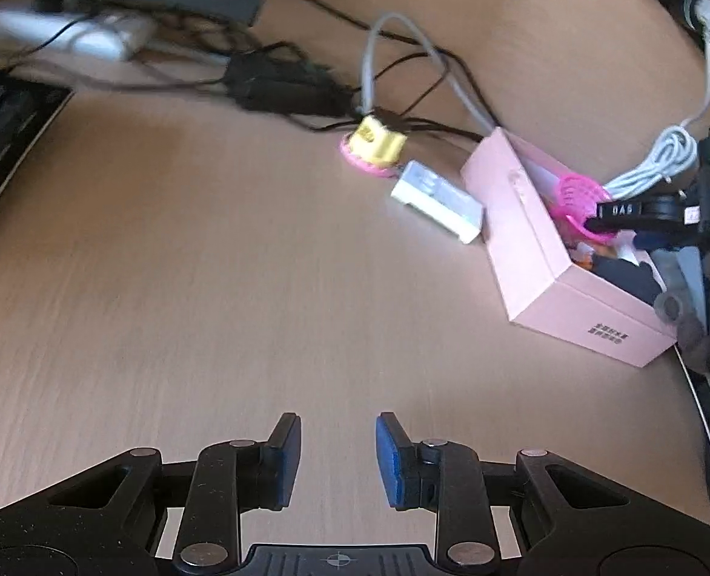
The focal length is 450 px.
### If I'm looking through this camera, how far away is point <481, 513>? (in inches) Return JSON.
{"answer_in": 2.7}

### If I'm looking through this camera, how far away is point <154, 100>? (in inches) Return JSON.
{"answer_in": 12.4}

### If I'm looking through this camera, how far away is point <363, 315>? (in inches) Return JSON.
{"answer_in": 10.6}

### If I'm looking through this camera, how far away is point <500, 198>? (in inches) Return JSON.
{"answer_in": 15.0}

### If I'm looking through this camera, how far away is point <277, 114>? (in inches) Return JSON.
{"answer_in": 14.8}

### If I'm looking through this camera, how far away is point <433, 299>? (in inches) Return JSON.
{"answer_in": 12.2}

